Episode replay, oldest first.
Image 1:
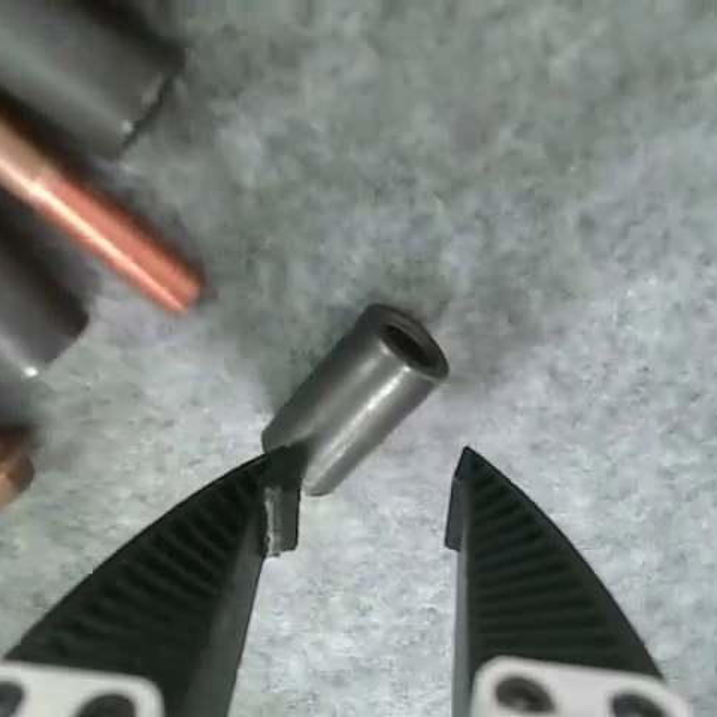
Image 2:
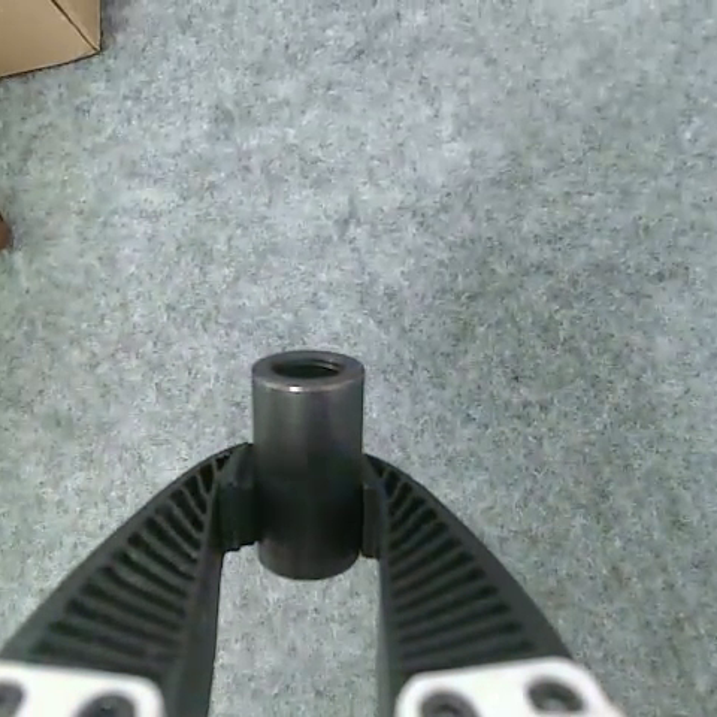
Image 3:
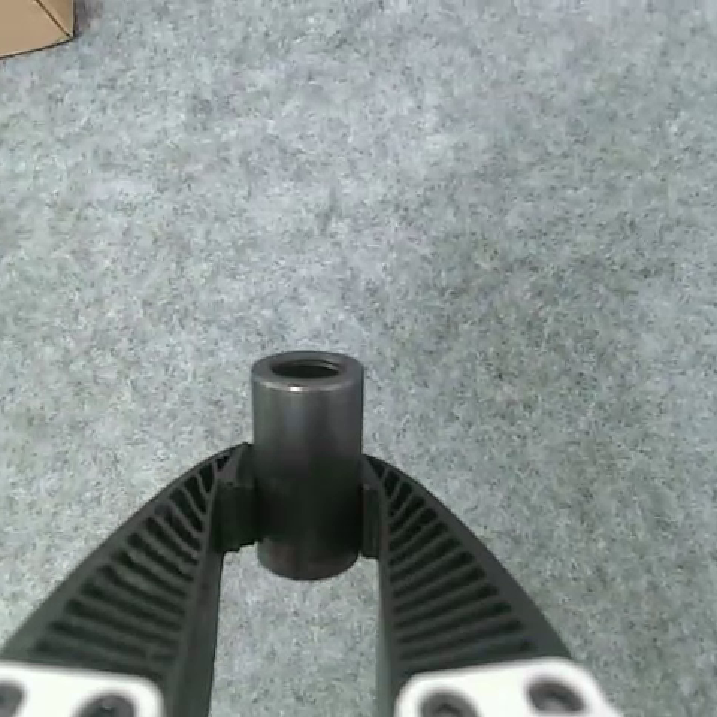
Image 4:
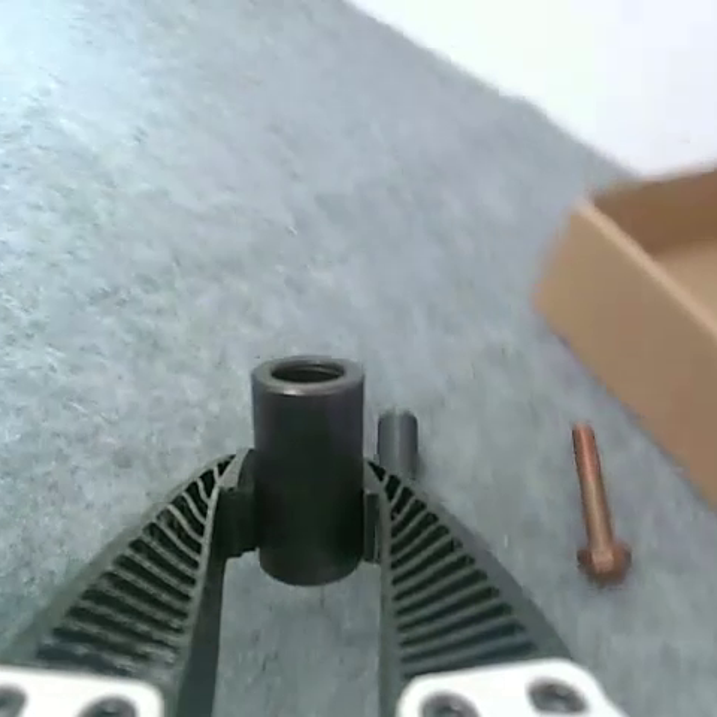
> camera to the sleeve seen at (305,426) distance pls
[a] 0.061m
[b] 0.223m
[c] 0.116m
[c]
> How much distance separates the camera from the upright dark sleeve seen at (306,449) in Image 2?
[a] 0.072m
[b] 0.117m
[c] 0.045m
[b]
